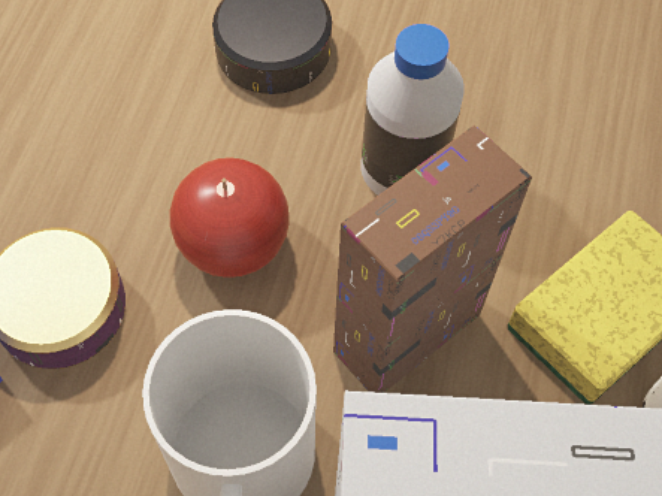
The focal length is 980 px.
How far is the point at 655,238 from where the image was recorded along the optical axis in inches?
24.26

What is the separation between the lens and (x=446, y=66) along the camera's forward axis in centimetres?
57.4

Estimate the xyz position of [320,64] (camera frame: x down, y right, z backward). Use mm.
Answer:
(-130, -7, -695)

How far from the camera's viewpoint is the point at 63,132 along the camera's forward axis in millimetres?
682

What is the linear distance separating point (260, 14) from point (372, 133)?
0.473 feet

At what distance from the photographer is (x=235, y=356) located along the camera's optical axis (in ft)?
1.817

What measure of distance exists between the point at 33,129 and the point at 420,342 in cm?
31.8

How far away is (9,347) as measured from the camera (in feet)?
1.898

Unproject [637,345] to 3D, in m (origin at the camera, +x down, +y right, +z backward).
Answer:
(0.056, 0.177, -0.583)

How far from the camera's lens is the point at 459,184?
473 millimetres

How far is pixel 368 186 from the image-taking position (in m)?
0.665

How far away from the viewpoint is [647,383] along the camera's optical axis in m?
0.606

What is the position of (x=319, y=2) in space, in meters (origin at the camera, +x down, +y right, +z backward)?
(-0.175, -0.009, -0.695)

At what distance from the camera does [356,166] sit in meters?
0.673
